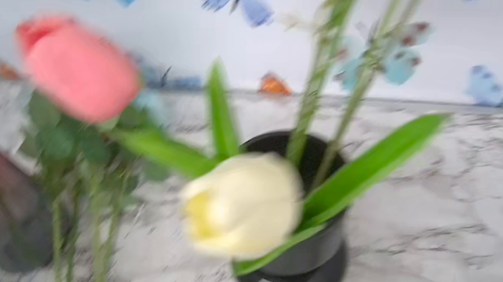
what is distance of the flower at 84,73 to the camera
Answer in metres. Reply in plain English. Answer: From the viewpoint of this photo, the flower at 84,73 is 0.141 metres away.
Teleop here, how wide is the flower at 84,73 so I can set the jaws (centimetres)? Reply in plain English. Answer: A gripper closing on the flower at 84,73 needs an opening of about 3.1 centimetres.
